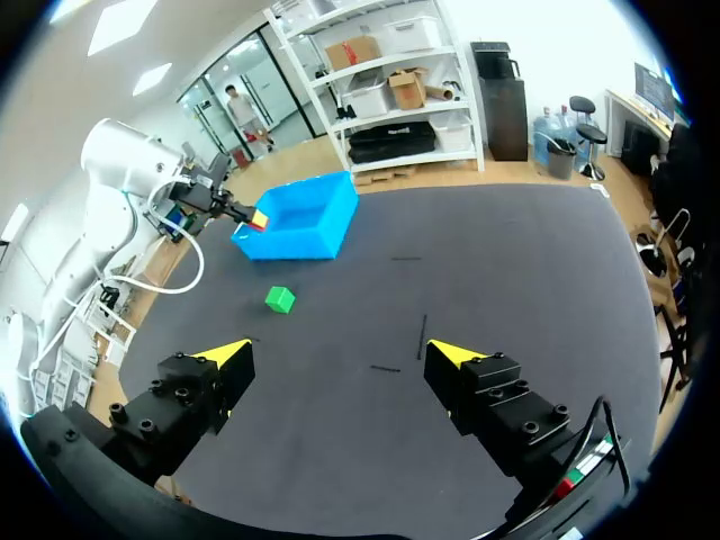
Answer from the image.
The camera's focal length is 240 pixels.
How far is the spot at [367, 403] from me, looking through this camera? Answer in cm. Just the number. 23.2
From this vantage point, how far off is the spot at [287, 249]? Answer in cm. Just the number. 41.6
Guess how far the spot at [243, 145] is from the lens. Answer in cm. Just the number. 381.5
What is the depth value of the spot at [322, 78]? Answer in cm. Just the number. 134.3
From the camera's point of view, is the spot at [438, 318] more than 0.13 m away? yes
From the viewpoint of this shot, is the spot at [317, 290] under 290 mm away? no
